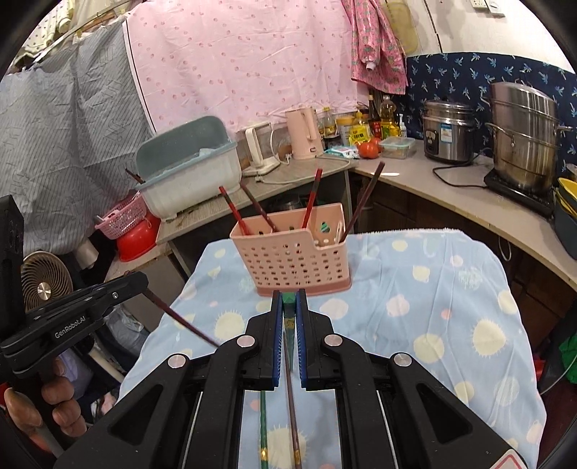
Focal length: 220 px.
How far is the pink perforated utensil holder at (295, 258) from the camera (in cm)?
38.4
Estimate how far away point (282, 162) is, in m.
1.016
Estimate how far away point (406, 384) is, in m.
0.052
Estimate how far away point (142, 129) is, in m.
0.737
